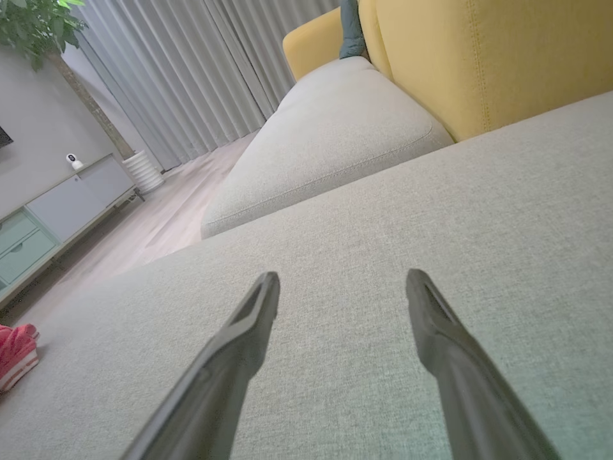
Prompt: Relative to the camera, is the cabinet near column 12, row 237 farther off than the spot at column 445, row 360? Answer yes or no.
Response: Yes.

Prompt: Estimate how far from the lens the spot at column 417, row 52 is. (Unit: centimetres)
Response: 70.1 cm.

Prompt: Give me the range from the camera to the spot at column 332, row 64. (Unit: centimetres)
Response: 233.7 cm.

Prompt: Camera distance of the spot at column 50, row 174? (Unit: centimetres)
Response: 271.8 cm.

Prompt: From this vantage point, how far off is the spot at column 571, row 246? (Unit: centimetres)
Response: 17.2 cm.

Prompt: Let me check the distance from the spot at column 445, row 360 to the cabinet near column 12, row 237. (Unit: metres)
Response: 2.659 m.

